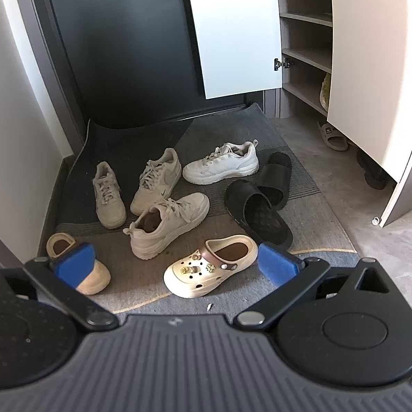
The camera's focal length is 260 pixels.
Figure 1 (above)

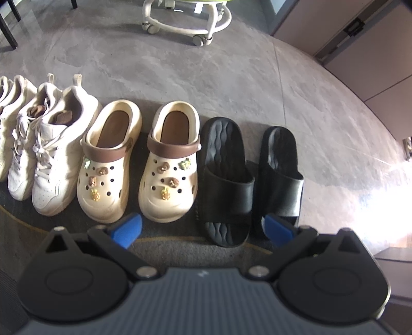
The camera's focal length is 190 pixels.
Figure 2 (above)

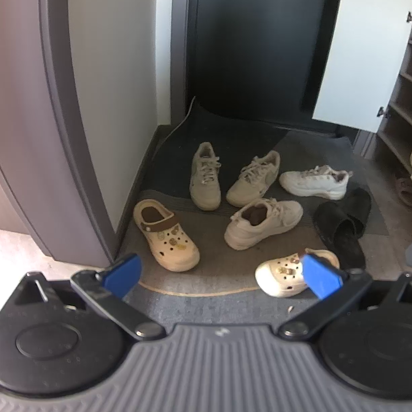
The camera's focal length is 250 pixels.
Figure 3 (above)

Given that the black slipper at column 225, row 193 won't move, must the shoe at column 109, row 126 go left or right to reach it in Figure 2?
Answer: Right.
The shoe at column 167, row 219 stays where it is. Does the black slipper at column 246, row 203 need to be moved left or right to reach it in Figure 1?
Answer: Left.
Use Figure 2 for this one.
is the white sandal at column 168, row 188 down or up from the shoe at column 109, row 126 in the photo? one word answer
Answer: Down.
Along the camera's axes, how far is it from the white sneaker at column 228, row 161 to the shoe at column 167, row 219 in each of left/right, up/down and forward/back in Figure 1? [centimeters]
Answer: Left: 20.7 cm / down: 17.7 cm / back: 17.9 cm.
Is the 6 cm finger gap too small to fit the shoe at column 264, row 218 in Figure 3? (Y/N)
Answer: Y.
